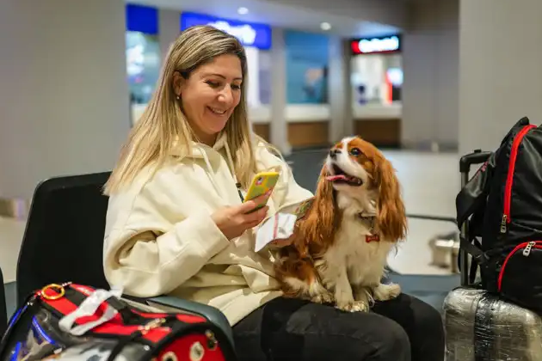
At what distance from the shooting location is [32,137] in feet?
19.4

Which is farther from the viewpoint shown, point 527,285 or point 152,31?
point 152,31

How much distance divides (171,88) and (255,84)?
39.1 ft

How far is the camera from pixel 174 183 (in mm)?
1480

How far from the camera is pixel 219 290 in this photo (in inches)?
59.4

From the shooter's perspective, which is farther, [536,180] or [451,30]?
[451,30]

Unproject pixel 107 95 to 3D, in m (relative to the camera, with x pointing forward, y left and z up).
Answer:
(6.22, 1.72, 0.90)

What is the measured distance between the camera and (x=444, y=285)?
2.47m

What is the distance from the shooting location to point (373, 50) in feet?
48.3

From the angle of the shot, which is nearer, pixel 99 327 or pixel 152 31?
pixel 99 327

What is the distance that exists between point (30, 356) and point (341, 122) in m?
14.6

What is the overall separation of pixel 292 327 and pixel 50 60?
517 centimetres

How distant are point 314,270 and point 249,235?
0.64 ft

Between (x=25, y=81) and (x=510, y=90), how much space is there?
175 inches

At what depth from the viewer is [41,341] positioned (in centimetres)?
112

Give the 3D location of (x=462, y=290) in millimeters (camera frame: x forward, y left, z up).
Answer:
(1934, -619, -358)

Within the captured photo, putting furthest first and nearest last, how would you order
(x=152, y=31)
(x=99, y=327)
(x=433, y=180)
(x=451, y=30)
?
(x=451, y=30) → (x=152, y=31) → (x=433, y=180) → (x=99, y=327)

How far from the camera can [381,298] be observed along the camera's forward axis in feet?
5.35

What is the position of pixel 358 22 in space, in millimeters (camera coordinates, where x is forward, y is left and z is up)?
(12186, -1784, 3229)

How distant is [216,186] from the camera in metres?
1.57

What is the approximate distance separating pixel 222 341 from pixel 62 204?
77 cm

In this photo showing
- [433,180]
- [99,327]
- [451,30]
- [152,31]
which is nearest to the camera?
[99,327]

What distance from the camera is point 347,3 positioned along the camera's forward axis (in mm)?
11002
